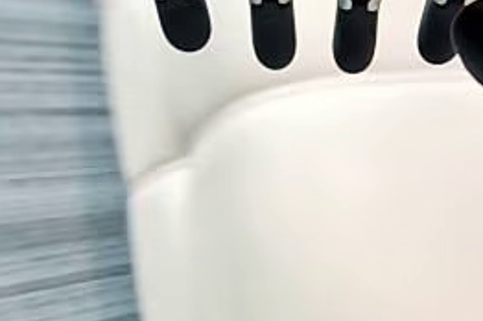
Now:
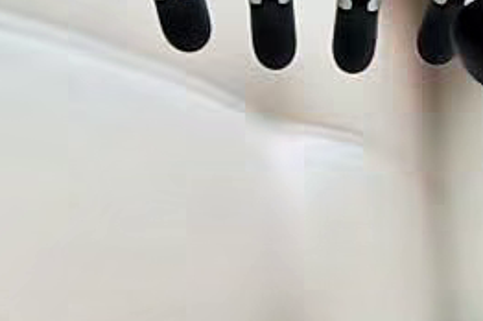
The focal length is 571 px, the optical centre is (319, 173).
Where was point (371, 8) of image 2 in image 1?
on the gripper
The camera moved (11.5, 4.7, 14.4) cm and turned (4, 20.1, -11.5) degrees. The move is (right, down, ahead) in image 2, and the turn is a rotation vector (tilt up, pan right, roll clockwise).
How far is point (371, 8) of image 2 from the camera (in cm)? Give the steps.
Same point in image 1: it moves with the camera, so can't triangulate
Depth by eye ≈ 18.0 cm
